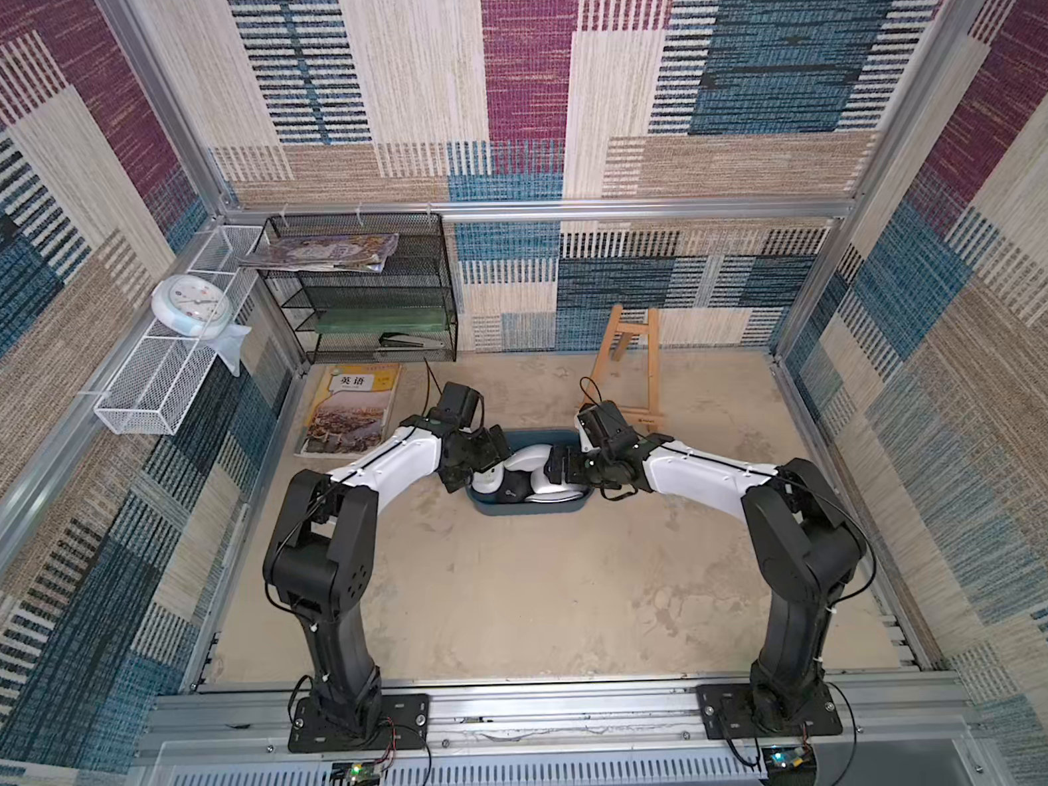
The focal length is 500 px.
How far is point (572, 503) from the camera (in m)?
0.93
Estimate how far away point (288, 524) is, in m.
0.51
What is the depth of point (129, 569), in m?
0.73
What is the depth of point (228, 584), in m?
0.94
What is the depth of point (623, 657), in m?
0.81
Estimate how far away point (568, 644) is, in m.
0.82
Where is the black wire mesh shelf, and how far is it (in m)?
(389, 313), 1.132 m
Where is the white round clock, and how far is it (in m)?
(197, 307), 0.764 m
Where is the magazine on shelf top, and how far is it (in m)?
(310, 253), 0.884 m
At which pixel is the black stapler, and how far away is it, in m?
(390, 339), 1.105 m
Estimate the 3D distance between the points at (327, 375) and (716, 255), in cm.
91.1
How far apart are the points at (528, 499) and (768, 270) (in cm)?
72.3
